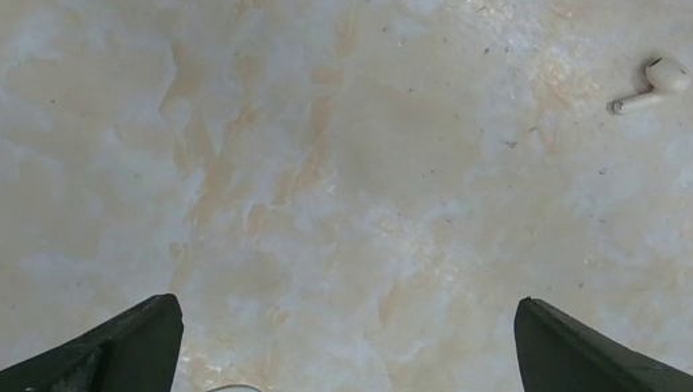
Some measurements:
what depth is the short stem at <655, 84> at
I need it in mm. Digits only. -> 254
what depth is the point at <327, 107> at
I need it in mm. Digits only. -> 243
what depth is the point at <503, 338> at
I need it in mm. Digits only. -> 269
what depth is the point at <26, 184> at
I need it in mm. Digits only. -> 231
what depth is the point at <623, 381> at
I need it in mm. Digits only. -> 90
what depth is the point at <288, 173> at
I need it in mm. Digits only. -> 244
